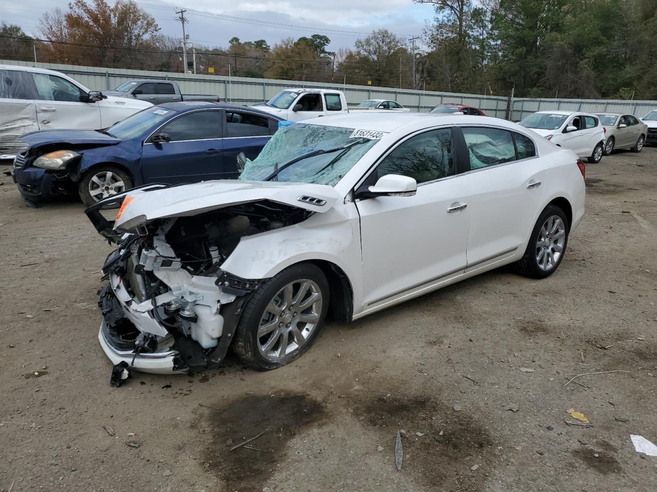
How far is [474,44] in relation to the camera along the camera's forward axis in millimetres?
52250

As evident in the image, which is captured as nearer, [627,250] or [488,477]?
[488,477]

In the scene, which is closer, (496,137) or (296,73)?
(496,137)

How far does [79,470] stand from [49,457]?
212 mm

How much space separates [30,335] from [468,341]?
11.2 feet

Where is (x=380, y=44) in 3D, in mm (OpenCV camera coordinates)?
(6430, -24866, 60656)

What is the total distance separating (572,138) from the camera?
1452 cm

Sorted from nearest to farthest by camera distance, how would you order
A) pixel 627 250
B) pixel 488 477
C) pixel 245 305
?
pixel 488 477
pixel 245 305
pixel 627 250

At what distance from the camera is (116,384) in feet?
10.4

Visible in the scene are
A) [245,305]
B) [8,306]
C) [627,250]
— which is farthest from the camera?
[627,250]

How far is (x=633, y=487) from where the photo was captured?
2.44 meters

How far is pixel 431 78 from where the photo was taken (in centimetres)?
5959

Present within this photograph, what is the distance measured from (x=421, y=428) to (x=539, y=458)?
64cm

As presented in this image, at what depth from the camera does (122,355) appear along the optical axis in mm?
3191

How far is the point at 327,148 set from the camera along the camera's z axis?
13.3ft

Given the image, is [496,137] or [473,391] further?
[496,137]

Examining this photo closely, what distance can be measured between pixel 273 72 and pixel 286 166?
53348mm

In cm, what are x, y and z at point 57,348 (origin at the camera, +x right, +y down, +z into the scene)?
(-199, 76, 362)

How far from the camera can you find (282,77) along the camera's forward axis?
177ft

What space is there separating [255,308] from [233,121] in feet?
18.2

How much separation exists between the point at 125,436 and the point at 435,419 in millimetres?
1791

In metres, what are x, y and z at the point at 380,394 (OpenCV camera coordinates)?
(0.33, 0.96, 3.18)

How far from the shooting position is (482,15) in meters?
50.8
